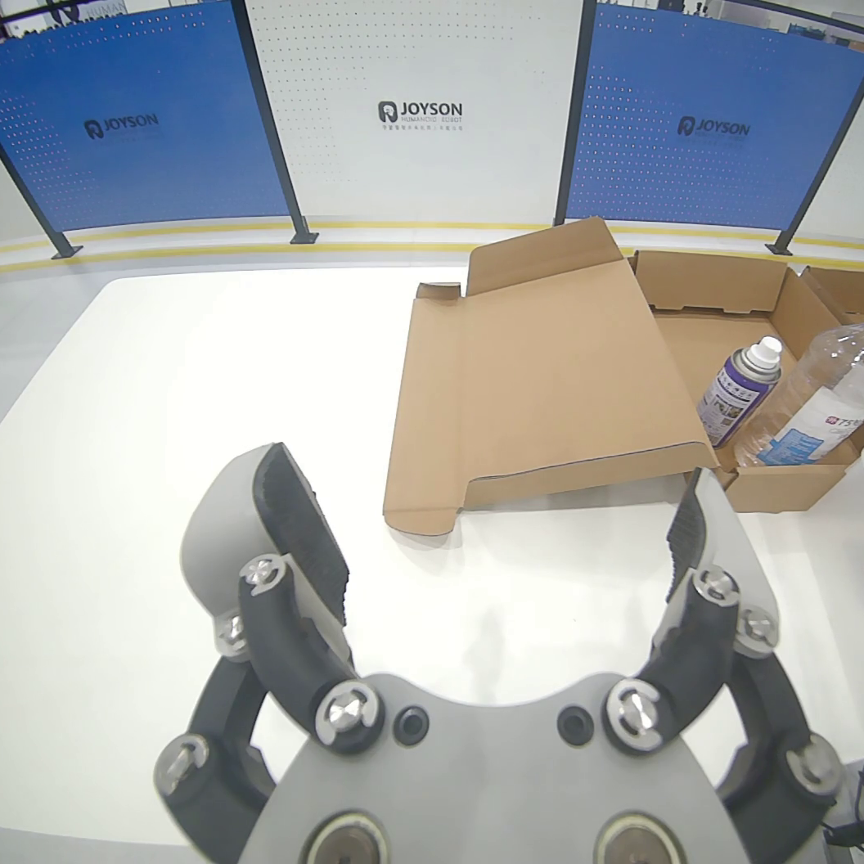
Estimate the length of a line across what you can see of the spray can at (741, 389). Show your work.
Physical size ≈ 4.4 cm
Edges: (719, 371), (759, 403)
Size in pixels = √((759 - 719)² + (403 - 371)²) = 51 px
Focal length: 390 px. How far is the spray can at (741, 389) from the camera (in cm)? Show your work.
Distance from the camera = focal length · physical size / size in pixels = 390 · 4.4 / 51 = 33.6 cm
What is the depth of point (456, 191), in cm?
206.2
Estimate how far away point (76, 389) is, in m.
0.401
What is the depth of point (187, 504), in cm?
32.9
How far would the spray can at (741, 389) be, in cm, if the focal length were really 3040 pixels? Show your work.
Distance from the camera = focal length · physical size / size in pixels = 3040 · 4.4 / 51 = 262.3 cm
